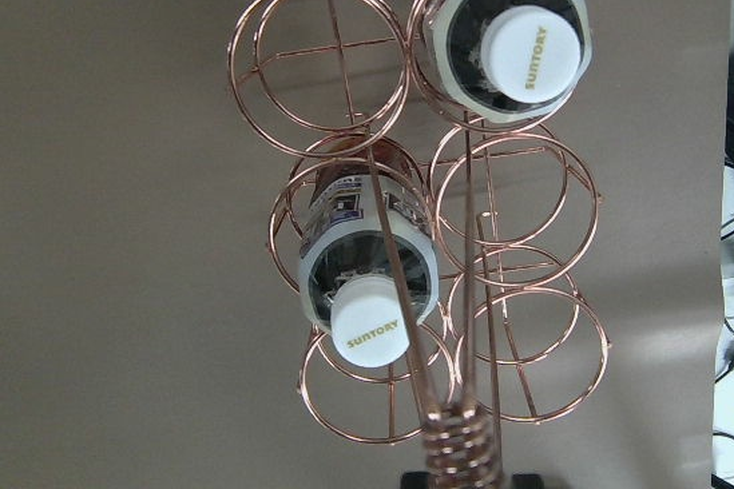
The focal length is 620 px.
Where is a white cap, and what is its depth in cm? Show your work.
Pixel: (530, 47)
Opposite edges: (486, 32), (574, 76)
Size in pixels = √((574 - 486)² + (76 - 32)²) = 98 px
Real size ≈ 3.8 cm
Distance = focal length × real size / size in pixels = 620 × 3.8 / 98 = 24.0 cm
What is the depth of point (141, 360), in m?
0.538
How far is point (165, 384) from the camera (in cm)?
54.9
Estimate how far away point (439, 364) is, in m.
0.559
